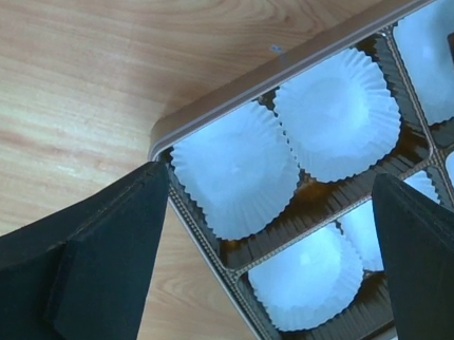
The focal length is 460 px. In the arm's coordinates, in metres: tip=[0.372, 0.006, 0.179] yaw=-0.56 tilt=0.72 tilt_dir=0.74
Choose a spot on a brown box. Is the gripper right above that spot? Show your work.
Brown box: pixel (364, 31)
Spot straight below the gripper: (228, 118)
Offset right in the picture ≈ 0.079 m
Offset up in the picture ≈ 0.049 m
Picture right, in the arm's axes = (cos(yaw), sin(yaw)) = (cos(-0.56), sin(-0.56)) = (0.847, -0.531)
Picture up, in the arm's axes = (-sin(yaw), cos(yaw)) = (0.531, 0.847)
Move = offset right × picture right + offset up × picture up = 0.079 × (0.847, -0.531) + 0.049 × (0.531, 0.847) = (0.093, 0.000) m
Target = tip + move = (0.372, 0.006) + (0.093, 0.000) = (0.465, 0.006) m
Length of the move = √(0.093² + 0.000²) = 0.093 m
Lined up (within 0.02 m)? 0.093 ≥ 0.02, so no
